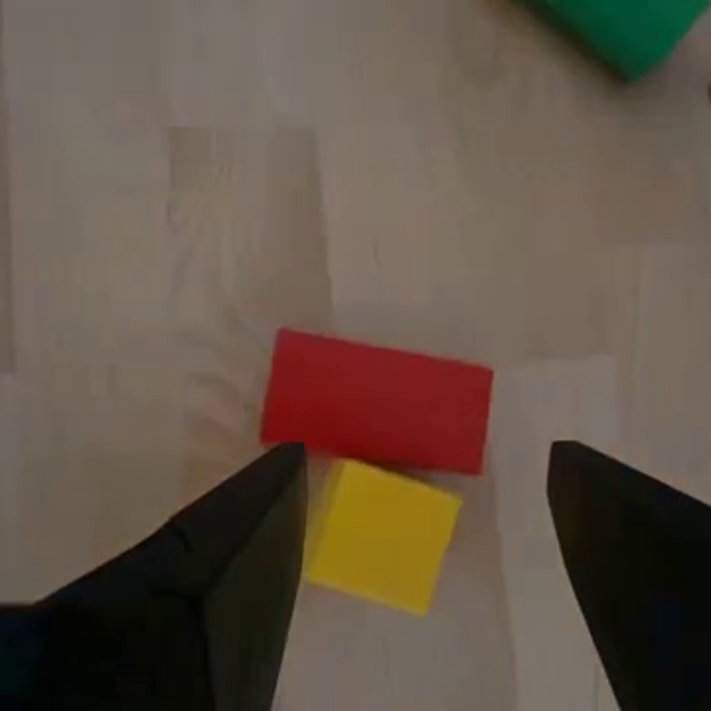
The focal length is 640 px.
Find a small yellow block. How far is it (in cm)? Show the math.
Position in the image: (382, 534)
Edges: (361, 596), (396, 475)
Span in pixels = sqrt((396 - 361)**2 + (596 - 475)**2) = 126 px
Real span ~ 3.0 cm
Distance = focal length * real span / span in pixels = 640 * 3.0 / 126 = 15.2 cm
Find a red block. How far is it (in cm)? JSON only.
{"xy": [378, 401], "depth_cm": 17.2}
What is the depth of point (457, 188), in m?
0.200
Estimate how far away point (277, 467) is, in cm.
9.4
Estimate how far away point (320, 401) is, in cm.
16.9
